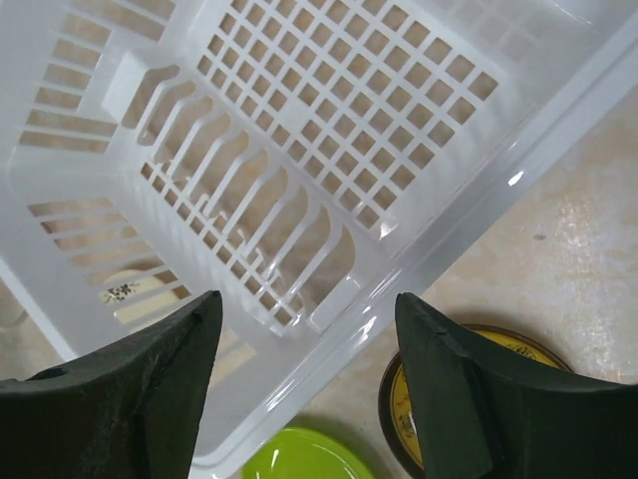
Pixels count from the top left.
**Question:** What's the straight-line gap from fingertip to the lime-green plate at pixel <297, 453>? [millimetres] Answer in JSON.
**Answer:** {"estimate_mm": 281}

